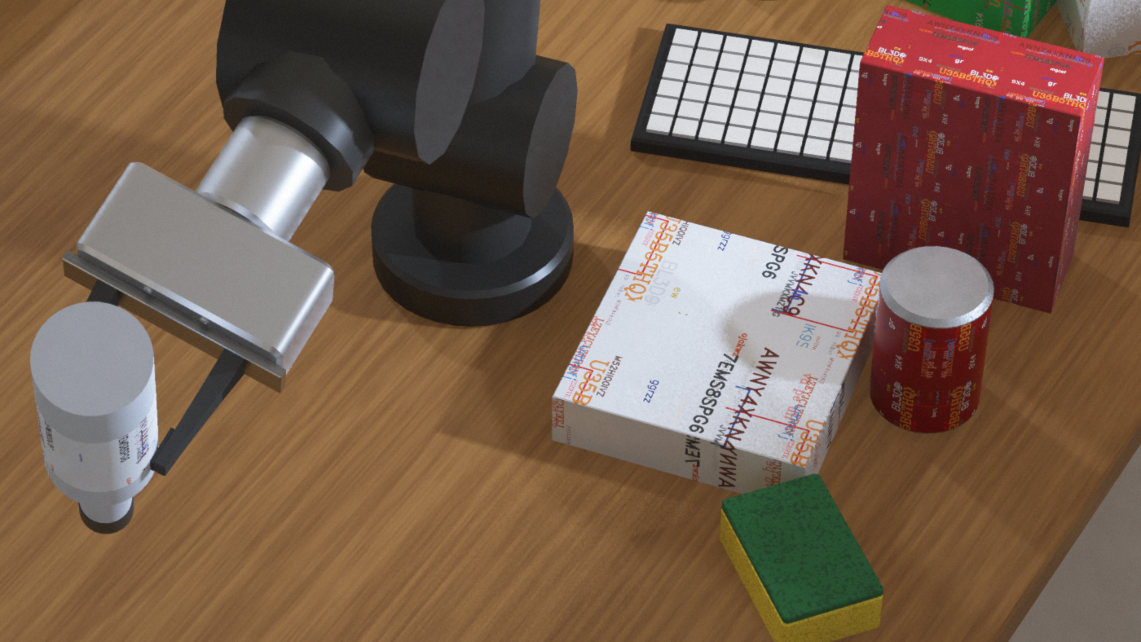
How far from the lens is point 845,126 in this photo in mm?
2469

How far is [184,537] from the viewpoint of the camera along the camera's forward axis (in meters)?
2.224

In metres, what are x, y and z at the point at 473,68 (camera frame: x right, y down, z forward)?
(-0.054, -0.141, 1.918)

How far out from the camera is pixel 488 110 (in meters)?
2.249

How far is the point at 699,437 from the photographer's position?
2227 mm

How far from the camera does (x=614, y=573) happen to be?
2204mm

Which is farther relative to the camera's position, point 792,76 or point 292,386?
point 792,76

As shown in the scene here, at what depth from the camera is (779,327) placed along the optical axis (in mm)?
2294

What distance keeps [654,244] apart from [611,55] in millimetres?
247

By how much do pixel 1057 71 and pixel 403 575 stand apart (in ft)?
1.773

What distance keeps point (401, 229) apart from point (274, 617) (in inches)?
12.75

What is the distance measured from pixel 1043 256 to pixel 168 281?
0.750 m

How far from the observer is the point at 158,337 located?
2.346 meters

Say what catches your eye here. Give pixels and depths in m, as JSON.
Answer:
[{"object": "box", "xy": [718, 358], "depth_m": 2.275}]

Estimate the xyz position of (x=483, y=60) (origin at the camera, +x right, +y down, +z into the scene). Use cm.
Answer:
(-5.6, -16.9, 223.5)

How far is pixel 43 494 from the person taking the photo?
7.379ft
